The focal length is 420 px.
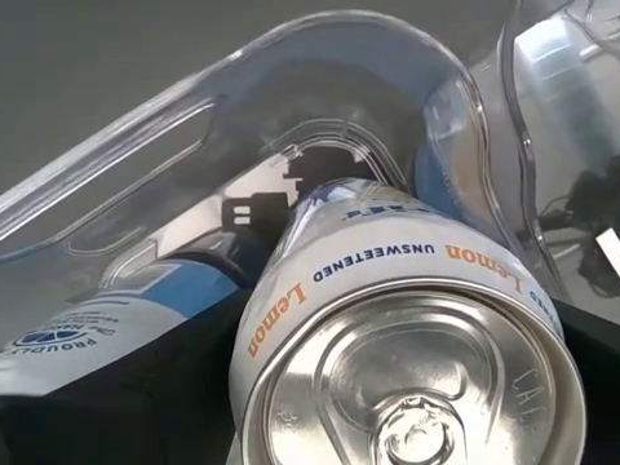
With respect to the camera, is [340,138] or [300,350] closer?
[300,350]

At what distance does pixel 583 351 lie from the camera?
0.235ft

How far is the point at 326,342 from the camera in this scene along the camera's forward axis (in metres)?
0.066

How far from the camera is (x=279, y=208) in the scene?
18.1 cm

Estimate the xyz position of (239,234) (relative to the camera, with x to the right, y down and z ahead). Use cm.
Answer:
(-3.0, 0.1, 18.4)

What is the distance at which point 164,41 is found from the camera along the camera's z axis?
185 mm

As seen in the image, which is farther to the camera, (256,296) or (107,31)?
(107,31)

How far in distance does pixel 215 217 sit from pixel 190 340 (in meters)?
0.111

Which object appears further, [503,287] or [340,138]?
[340,138]

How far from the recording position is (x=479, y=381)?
0.220 ft

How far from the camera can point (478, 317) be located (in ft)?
0.209

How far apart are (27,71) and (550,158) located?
9.15 inches

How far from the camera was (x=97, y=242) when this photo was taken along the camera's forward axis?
0.626 feet

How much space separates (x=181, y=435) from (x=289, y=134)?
0.436ft

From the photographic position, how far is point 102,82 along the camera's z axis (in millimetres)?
188

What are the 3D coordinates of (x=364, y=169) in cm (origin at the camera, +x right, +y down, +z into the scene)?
(2.4, -2.7, 17.7)

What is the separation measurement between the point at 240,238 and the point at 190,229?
2.2 centimetres

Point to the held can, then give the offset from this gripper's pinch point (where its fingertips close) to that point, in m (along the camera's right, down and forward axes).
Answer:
(411, 349), offset (-0.004, -0.001, -0.042)
